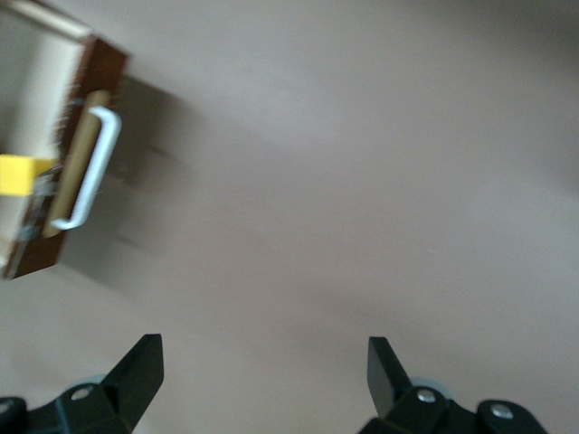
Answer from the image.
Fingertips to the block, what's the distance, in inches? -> 17.7 in.
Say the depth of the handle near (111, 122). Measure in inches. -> 17.9 in.
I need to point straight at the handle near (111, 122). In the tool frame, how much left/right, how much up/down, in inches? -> Left 8.7 in, then up 5.9 in.
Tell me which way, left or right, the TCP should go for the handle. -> Left.
